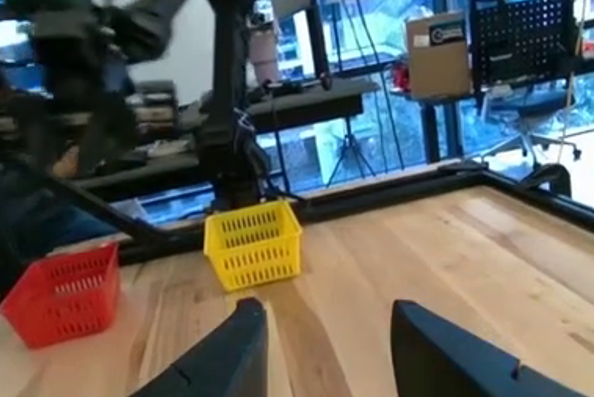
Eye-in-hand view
The real-world width of the yellow tray at pixel 245,228 is close to 107 millimeters.
Checking the yellow tray at pixel 245,228 against the small orange slotted plastic tray at pixel 57,306, the farther from the camera turns out to be the yellow tray.
